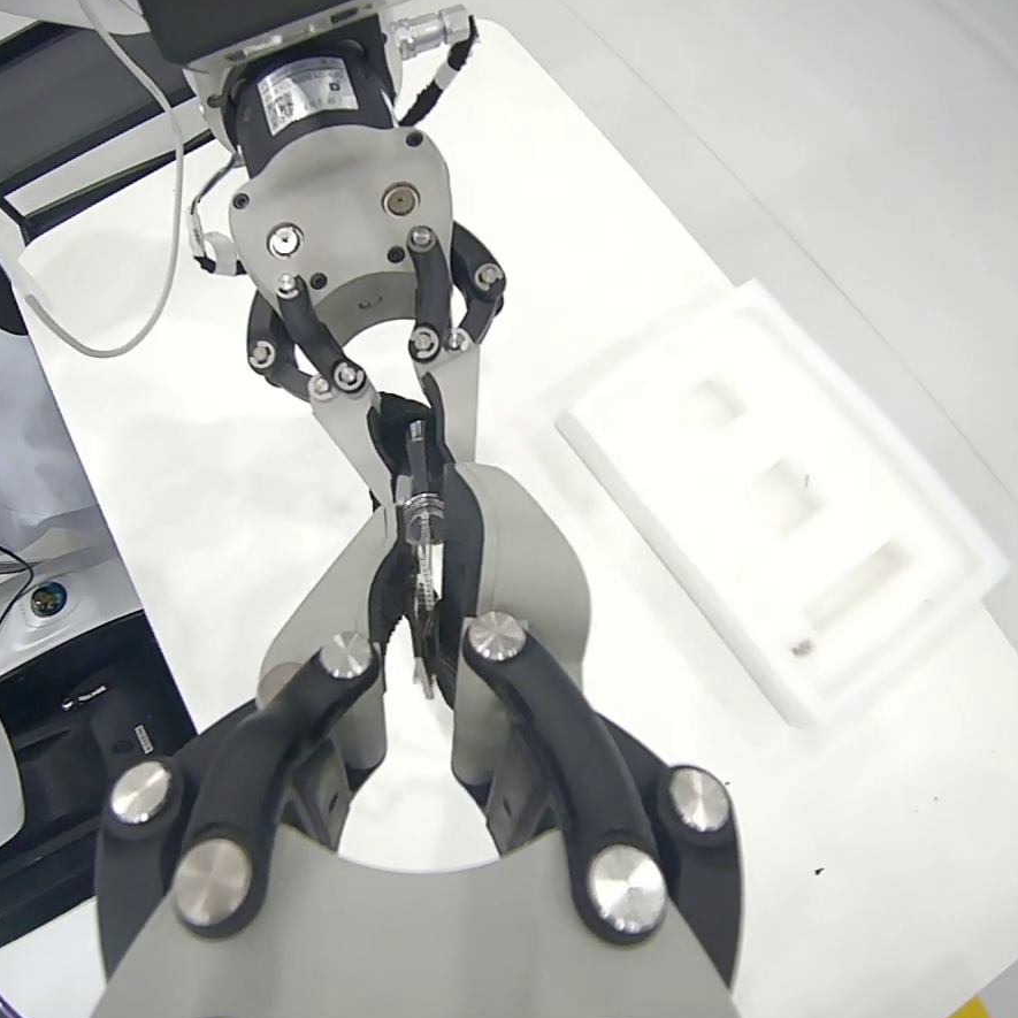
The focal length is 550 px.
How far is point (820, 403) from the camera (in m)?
0.435
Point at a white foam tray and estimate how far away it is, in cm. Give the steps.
Location: (828, 555)
Edges: (648, 342), (913, 659)
Span in pixels = sqrt((913 - 648)**2 + (659 - 342)**2) = 413 px
True span ~ 31.6 cm
Depth = focal length * true span / span in pixels = 550 * 31.6 / 413 = 42.1 cm
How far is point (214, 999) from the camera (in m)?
0.049
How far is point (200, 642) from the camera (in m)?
0.456
